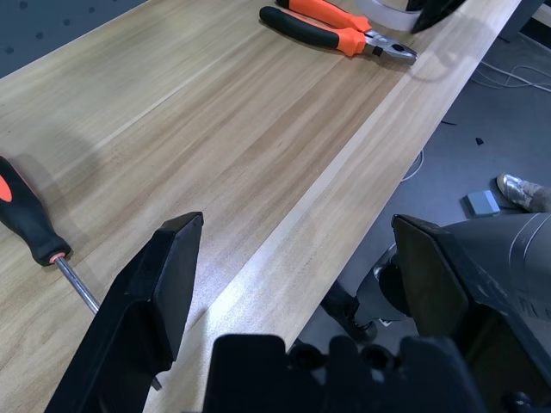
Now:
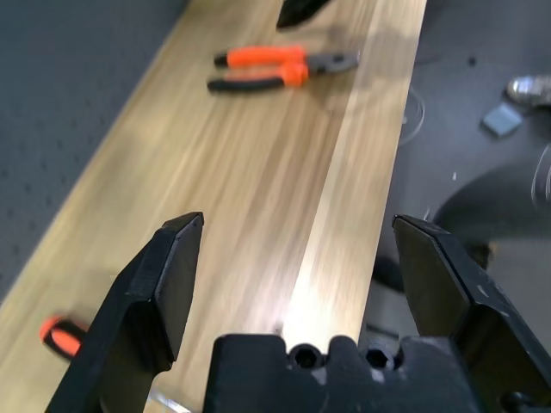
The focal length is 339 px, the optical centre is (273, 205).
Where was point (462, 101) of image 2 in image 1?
[458, 170]
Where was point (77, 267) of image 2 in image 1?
[42, 117]
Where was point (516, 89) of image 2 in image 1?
[505, 182]
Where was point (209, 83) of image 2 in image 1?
[264, 9]
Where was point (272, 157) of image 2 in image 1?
[297, 106]
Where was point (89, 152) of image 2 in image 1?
[109, 13]
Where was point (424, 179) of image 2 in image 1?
hidden
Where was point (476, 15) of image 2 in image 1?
[499, 104]
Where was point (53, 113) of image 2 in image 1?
out of view
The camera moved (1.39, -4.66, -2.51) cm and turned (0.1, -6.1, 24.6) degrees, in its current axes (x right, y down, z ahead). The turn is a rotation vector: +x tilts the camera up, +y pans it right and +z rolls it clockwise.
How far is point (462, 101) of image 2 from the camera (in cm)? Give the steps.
Match in image 1: (458, 170)
Lens distortion: small
Corrected for the turn = (458, 170) rotated by (-0.1, 6.1, -24.6) degrees = (472, 82)
Disparity in y = 82 - 101 = -19 px
Pixels from centre = 82 - 205 = -123 px
Depth = (focal length * move down - pixels from centre * move ahead) / disparity = (339 * (-4.66) - (-123) * (-2.51)) / (-19) = (-1579.74 - 308.73) / (-19) = -1888.47 / (-19) = 99.4 cm
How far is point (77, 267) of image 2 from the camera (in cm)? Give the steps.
Match in image 1: (42, 117)
Lens distortion: small
Corrected for the turn = (42, 117) rotated by (-0.1, 6.1, -24.6) degrees = (77, 213)
Disparity in y = 213 - 267 = -54 px
Pixels from centre = 213 - 205 = 8 px
Depth = (focal length * move down - pixels from centre * move ahead) / disparity = (339 * (-4.66) - 8 * (-2.51)) / (-54) = (-1579.74 - (-20.08)) / (-54) = -1559.66 / (-54) = 28.9 cm
